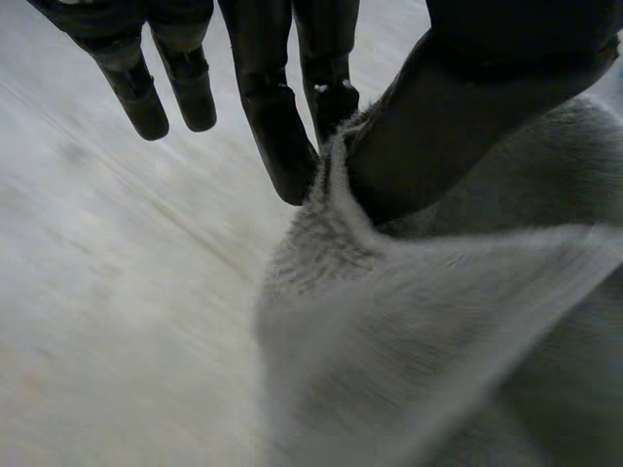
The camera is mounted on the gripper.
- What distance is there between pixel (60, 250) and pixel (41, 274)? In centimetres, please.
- ~4.7 cm
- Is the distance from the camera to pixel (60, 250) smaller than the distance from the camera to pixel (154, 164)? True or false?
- True
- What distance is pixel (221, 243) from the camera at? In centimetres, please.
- ~65.6 cm
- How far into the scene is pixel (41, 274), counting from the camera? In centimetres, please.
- ~57.9 cm
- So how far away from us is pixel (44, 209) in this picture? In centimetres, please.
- ~64.7 cm
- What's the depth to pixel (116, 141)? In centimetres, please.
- ~75.9 cm
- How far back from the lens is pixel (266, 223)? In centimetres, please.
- ~69.4 cm
